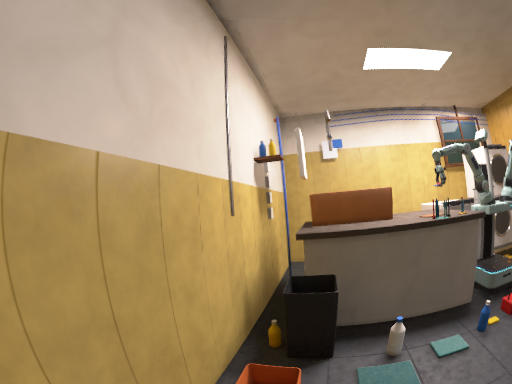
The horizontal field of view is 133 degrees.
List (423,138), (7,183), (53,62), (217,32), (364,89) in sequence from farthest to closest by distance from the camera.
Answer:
1. (423,138)
2. (364,89)
3. (217,32)
4. (53,62)
5. (7,183)

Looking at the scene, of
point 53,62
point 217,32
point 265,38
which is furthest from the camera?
point 265,38

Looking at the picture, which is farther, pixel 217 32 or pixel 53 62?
pixel 217 32

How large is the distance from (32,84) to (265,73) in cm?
257.6

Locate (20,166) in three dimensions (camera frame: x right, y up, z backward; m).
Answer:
(-0.549, 0.059, -0.297)

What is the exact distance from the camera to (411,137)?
3256 millimetres

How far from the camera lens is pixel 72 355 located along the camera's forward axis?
323 millimetres

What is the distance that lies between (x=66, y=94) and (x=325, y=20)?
2.075 meters

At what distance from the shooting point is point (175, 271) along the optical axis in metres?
0.857

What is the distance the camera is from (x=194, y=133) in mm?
1113

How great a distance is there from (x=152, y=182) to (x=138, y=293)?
41.9 cm

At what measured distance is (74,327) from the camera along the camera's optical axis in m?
0.367

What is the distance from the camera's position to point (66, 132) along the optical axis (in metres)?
0.429

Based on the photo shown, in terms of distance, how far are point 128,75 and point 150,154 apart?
0.327 m

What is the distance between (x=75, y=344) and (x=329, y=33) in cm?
269.6

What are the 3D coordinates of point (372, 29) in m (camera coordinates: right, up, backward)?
(1.157, 1.614, -1.547)

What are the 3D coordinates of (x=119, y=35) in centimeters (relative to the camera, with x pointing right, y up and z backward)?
(-51.7, 59.2, -56.9)

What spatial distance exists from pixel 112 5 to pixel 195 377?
169.8 cm

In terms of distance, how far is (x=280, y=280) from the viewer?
2.862 m

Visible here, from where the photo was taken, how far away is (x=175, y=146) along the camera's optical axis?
94.6cm

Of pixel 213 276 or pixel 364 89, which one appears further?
pixel 364 89

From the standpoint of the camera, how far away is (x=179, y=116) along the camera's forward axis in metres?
0.983

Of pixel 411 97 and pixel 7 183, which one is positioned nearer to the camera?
pixel 7 183
